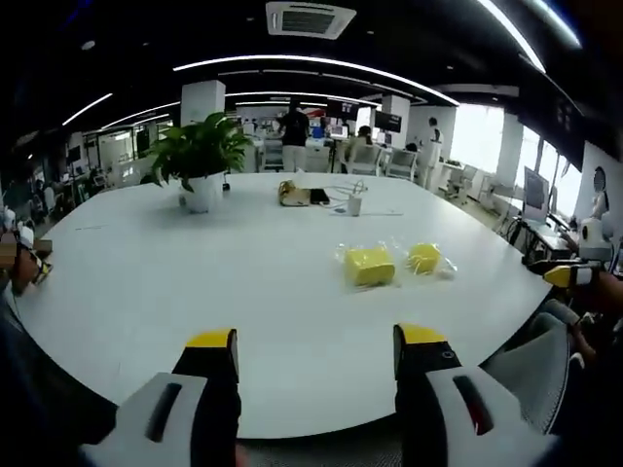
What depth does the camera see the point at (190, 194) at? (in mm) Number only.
581

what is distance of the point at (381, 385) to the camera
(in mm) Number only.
206

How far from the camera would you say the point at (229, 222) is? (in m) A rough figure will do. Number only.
0.58

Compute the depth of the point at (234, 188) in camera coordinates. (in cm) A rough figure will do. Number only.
88

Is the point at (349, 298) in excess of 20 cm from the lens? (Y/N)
Y

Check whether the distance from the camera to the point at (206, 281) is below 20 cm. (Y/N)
N

